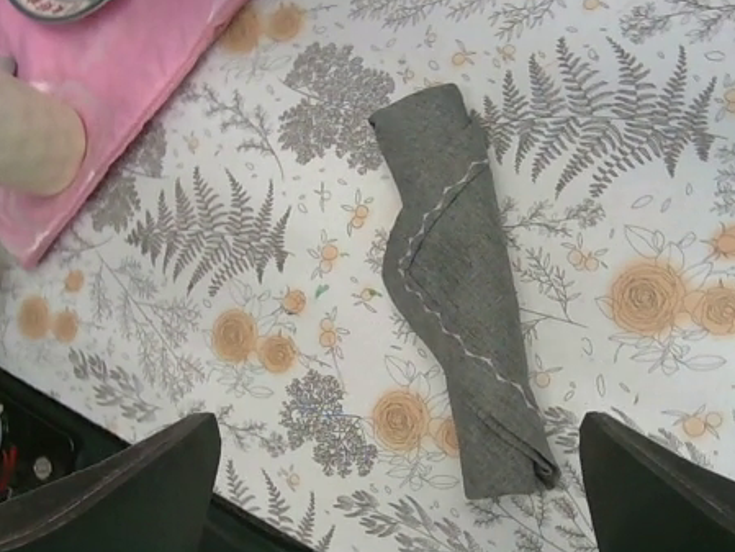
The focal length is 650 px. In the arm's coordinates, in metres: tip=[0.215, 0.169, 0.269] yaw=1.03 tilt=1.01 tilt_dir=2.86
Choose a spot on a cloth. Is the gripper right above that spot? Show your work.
Cloth: pixel (447, 272)
Spot straight below the gripper: (566, 412)
Gap right in the picture: about -0.063 m
Gap up in the picture: about 0.084 m
Picture right, in the arm's axes = (cos(yaw), sin(yaw)) = (cos(1.03), sin(1.03)) = (0.515, 0.857)
Picture up, in the arm's axes = (-sin(yaw), cos(yaw)) = (-0.857, 0.515)
Move = gap right * picture right + gap up * picture up = -0.063 * (0.515, 0.857) + 0.084 * (-0.857, 0.515) = (-0.104, -0.011) m
New position = tip + move = (0.215, 0.169) + (-0.104, -0.011) = (0.111, 0.158) m
Distance to move = sqrt((-0.104)^2 + (-0.011)^2) = 0.105 m
Lined up (within 0.02 m)? 0.105 >= 0.02, so no
